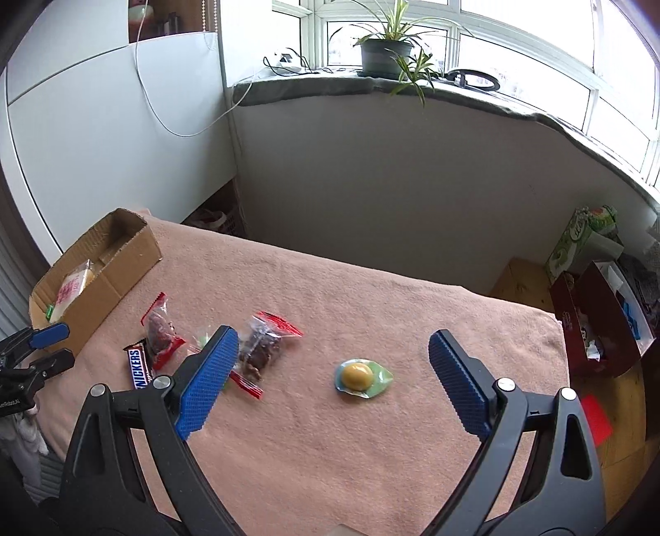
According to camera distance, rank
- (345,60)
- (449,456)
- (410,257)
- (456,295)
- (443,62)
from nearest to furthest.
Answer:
(449,456)
(456,295)
(410,257)
(443,62)
(345,60)

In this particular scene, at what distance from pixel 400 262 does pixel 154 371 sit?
2.515ft

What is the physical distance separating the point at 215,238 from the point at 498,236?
29.04 inches

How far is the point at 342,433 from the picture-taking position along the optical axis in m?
0.180

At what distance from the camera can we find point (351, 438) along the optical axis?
17.7 centimetres

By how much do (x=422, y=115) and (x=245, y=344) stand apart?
1.953ft

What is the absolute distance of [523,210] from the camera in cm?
56.2

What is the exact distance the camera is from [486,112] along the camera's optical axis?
1.451 ft

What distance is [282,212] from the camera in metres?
0.861

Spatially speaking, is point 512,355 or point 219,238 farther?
point 219,238

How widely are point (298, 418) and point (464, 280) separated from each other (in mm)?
783

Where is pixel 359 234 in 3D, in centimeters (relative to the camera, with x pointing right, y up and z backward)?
(8.9, 8.4, -81.5)

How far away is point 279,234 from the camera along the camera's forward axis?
94.2 cm

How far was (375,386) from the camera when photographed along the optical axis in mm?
208

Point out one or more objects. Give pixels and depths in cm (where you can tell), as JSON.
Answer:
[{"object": "pink tablecloth", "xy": [371, 297], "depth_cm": 28.3}, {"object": "yellow jelly cup", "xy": [363, 377], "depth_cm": 20.2}, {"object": "box", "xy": [123, 264], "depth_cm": 26.5}, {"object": "green packet", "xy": [603, 220]}, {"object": "potted plant", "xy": [387, 54], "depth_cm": 47.1}]

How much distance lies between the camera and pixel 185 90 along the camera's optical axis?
478mm

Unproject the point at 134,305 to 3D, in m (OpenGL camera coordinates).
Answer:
(-0.271, -0.062, -0.268)
